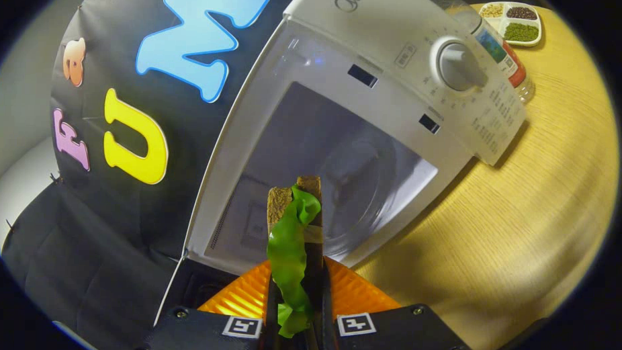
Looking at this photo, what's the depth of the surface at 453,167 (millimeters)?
185 mm
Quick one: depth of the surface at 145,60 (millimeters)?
368 mm
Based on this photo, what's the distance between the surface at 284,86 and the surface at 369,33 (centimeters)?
7.4 cm
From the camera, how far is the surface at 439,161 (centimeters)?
17.9 cm
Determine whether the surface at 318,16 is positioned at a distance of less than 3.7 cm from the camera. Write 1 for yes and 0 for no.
0
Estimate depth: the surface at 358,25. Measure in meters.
0.091 m
